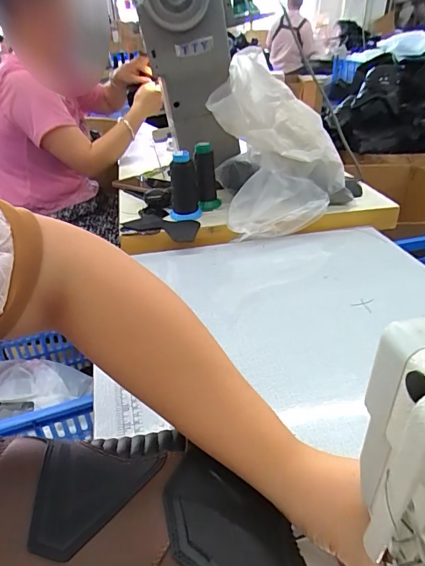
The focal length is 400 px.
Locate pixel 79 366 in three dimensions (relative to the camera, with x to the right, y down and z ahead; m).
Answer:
(-0.341, 0.214, 1.025)

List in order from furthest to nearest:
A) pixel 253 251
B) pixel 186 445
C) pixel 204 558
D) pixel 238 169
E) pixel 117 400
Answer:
pixel 238 169
pixel 253 251
pixel 117 400
pixel 186 445
pixel 204 558

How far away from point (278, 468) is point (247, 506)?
3.8cm

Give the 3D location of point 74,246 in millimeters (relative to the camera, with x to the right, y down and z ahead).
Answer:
(-92, -24, 269)

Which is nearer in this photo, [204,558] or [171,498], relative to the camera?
[204,558]

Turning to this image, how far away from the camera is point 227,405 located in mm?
266

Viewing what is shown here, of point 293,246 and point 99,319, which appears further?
point 293,246

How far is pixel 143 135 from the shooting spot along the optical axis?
4.076 feet

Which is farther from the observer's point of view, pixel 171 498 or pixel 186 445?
pixel 186 445

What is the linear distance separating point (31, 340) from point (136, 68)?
80.2 cm

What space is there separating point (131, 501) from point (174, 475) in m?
0.032

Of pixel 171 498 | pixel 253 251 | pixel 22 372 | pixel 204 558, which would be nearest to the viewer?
pixel 204 558

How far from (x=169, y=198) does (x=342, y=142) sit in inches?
49.33

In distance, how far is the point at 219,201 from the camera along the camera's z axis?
81.4cm

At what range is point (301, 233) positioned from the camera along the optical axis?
0.788 m

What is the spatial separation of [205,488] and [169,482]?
0.026 meters

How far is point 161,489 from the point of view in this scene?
256 mm

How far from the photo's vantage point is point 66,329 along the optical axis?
0.885ft

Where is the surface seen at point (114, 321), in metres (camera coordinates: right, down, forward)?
(-0.064, 0.025, 0.264)

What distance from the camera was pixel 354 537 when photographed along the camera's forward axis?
0.253m

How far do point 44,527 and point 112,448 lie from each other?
0.065 m

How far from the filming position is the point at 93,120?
1.982 meters

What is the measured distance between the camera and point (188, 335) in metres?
0.265
